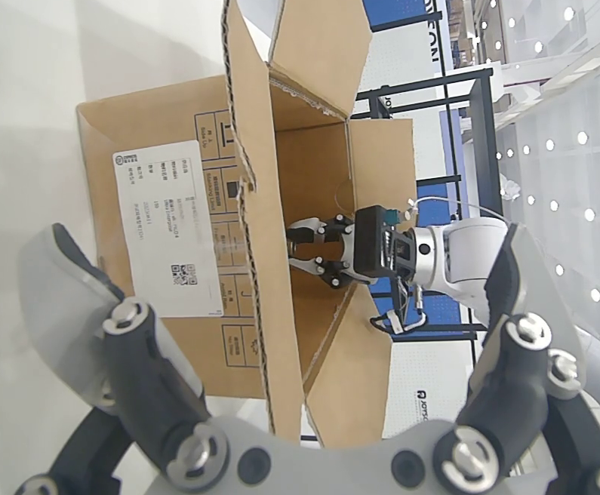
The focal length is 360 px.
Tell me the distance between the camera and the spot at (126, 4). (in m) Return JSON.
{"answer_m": 0.326}
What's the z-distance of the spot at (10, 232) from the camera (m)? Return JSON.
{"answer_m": 0.242}
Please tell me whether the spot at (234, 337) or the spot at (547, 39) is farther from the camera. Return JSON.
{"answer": "spot at (547, 39)"}
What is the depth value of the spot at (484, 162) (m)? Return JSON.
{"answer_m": 1.083}
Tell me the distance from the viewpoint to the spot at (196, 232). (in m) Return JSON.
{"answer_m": 0.269}
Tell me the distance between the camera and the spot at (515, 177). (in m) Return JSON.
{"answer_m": 5.835}
